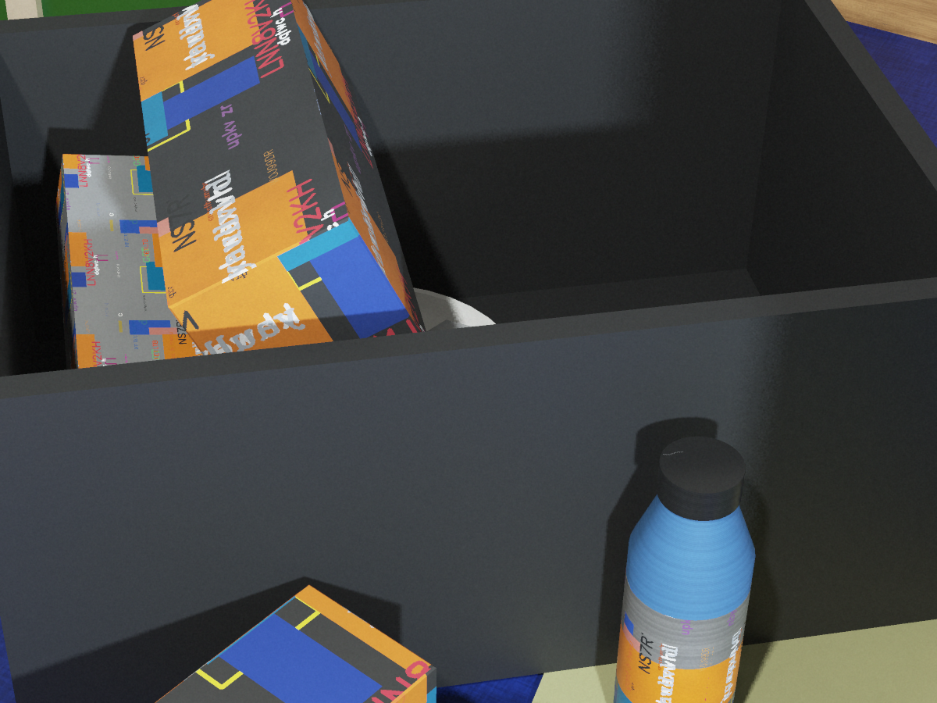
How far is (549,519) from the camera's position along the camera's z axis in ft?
2.406

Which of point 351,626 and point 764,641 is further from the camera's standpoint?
point 764,641

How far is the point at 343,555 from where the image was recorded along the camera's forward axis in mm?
724

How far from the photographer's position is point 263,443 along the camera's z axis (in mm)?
683

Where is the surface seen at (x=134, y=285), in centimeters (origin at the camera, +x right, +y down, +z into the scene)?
(-13.7, -2.7, 80.4)

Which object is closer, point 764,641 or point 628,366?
point 628,366

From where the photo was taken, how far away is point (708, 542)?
0.686m

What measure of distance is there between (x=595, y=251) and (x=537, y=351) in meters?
0.301

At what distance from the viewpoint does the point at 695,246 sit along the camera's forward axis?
0.986 meters

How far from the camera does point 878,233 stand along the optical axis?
821 millimetres

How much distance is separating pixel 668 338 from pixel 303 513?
14.5cm

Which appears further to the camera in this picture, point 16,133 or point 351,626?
point 16,133

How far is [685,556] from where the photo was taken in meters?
0.688

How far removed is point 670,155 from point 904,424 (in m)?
0.251

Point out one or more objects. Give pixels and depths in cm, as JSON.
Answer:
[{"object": "bottle", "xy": [687, 581], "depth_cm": 69.1}]

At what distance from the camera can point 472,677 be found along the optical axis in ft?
2.556

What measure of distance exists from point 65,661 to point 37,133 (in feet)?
0.852

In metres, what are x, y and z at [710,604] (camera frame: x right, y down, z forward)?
(0.086, 0.090, 0.696)
